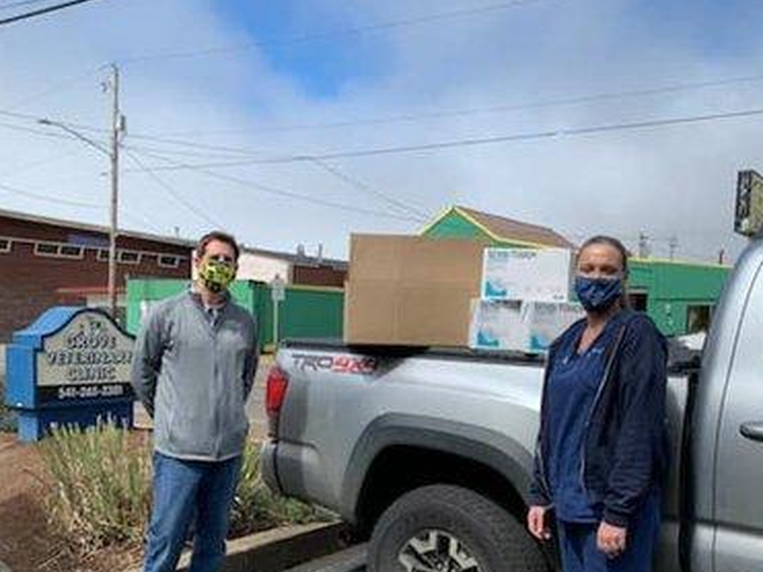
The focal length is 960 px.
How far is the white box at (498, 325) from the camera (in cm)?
440.2
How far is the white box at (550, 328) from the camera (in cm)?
436.7
